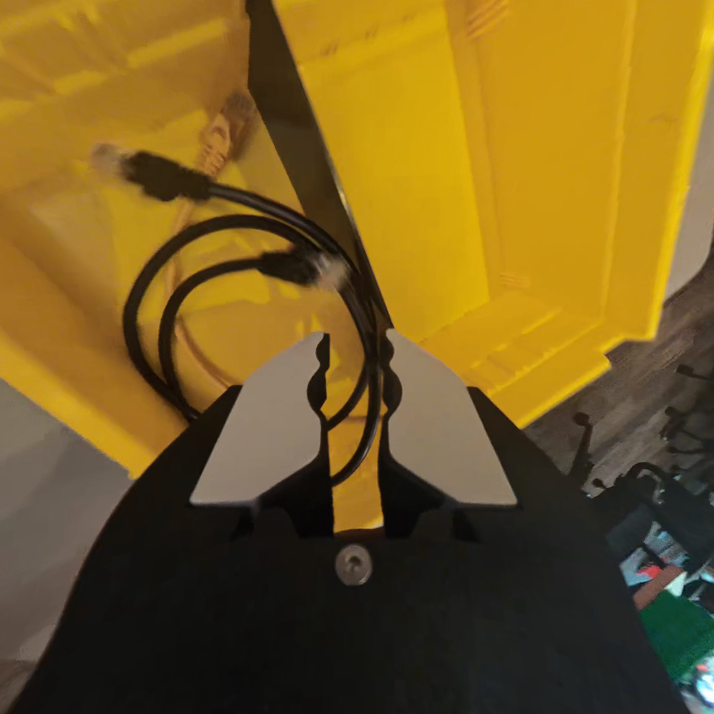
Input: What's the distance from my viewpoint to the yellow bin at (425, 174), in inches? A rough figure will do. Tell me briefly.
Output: It's 8in away.
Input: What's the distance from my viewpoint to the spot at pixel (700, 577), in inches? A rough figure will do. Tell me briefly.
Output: It's 99in away.
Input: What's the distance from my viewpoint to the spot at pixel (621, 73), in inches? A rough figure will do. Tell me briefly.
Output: It's 5in away.
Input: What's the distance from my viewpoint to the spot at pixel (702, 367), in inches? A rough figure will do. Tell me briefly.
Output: It's 81in away.
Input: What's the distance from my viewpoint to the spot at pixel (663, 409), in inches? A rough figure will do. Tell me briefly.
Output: It's 83in away.
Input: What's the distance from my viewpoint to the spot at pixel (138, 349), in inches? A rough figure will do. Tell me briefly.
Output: It's 7in away.
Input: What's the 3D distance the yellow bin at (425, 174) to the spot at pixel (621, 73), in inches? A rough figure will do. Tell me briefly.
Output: About 4in apart.
